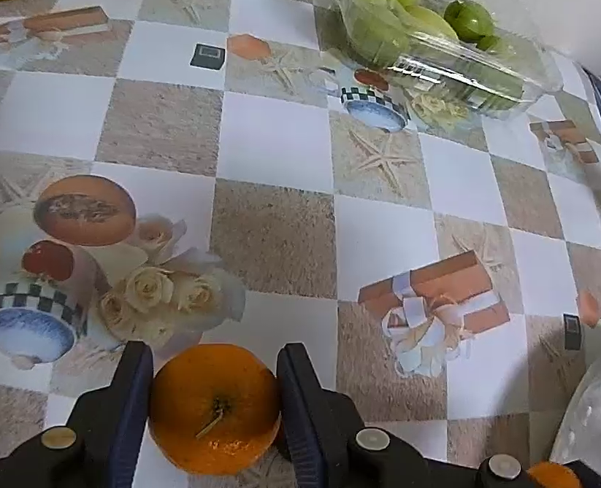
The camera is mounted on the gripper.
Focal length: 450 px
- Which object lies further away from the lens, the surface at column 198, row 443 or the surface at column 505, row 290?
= surface at column 505, row 290
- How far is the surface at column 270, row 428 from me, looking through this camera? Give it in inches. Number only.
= 4.4
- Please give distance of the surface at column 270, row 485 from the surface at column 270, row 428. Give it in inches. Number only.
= 3.7
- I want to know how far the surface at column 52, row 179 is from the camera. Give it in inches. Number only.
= 8.1
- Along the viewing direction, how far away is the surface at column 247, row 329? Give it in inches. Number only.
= 8.2
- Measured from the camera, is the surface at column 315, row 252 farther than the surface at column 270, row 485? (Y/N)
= Y
